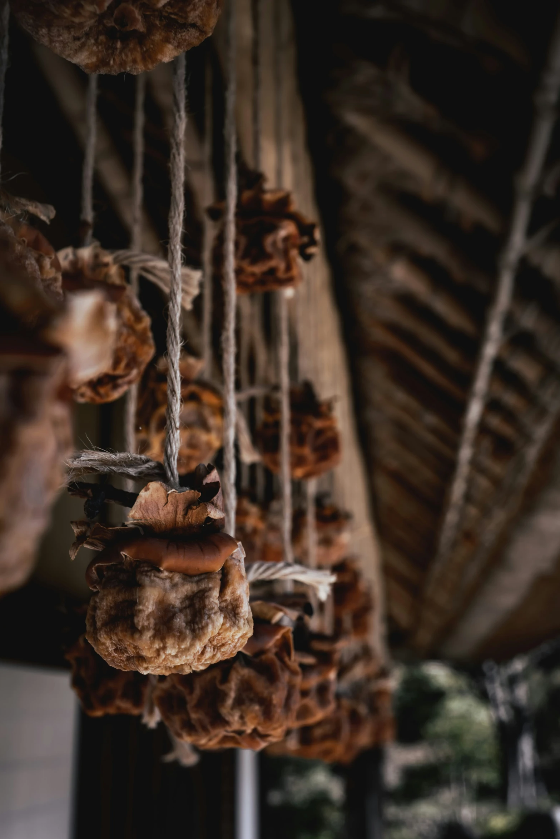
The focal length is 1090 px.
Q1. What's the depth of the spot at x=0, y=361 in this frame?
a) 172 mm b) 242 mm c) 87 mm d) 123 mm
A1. b)

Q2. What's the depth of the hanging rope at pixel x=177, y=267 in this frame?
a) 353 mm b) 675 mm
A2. a)

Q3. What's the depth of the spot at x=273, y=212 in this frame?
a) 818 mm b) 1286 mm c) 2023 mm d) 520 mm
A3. d)

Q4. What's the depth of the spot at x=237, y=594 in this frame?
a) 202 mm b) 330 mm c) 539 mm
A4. b)

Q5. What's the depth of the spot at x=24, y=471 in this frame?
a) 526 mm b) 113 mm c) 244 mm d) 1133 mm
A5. c)

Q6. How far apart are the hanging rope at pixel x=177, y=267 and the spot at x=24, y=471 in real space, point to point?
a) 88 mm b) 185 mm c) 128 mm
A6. c)

